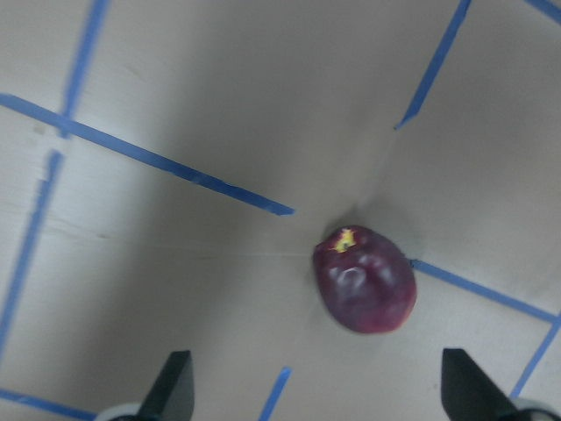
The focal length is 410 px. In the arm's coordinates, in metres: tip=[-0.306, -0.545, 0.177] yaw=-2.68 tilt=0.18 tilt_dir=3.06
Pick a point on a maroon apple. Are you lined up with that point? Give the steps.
Maroon apple: pixel (365, 278)
Where the gripper would land: (265, 236)
Error right in the image ≈ 0.074 m
Error up in the image ≈ -0.028 m
Image right, in the arm's axes = (cos(yaw), sin(yaw)) = (cos(-2.68), sin(-2.68)) = (-0.895, -0.445)
Image up, in the arm's axes = (-sin(yaw), cos(yaw)) = (0.445, -0.895)
Move = error right · image right + error up · image up = 0.074 · (-0.895, -0.445) + (-0.028) · (0.445, -0.895) = (-0.079, -0.008) m
New position = tip + move = (-0.306, -0.545) + (-0.079, -0.008) = (-0.385, -0.553) m
Length of the move = √((-0.079)² + (-0.008)²) = 0.079 m
Lined up (within 0.02 m)? 0.079 ≥ 0.02, so no
